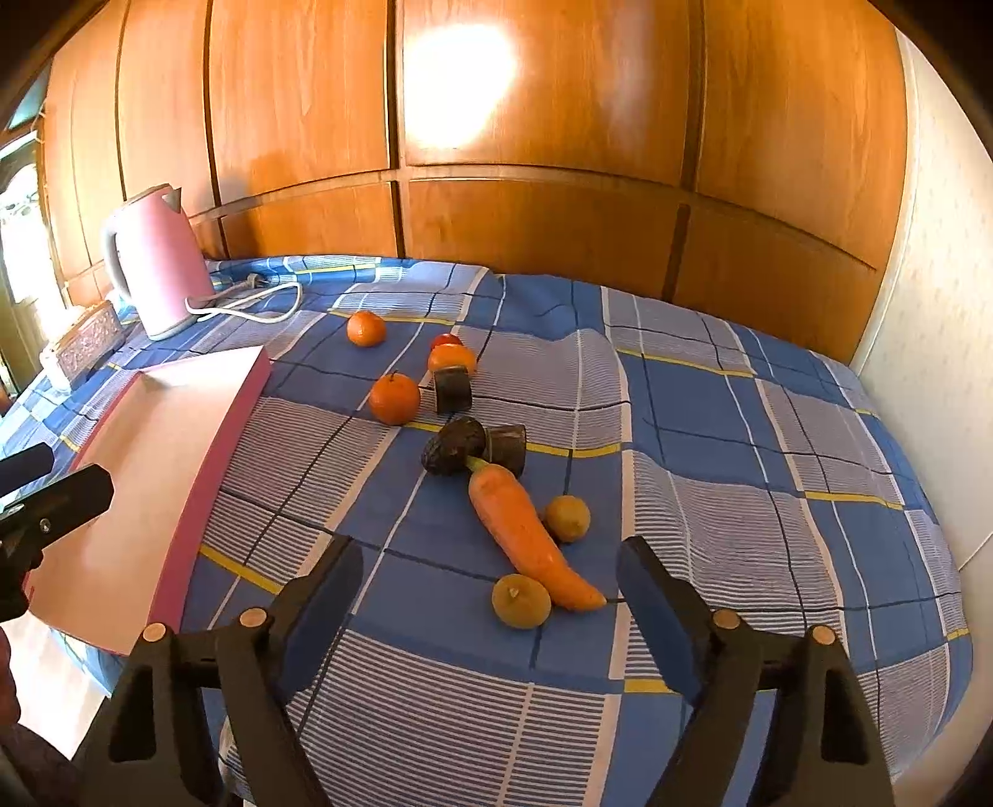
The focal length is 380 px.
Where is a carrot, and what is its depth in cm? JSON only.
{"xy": [504, 508], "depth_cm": 20.1}
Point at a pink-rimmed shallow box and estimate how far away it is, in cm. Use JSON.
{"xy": [167, 435], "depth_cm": 26.0}
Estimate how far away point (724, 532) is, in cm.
20.8
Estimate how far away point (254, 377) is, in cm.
29.2
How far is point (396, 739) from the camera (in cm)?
12.5
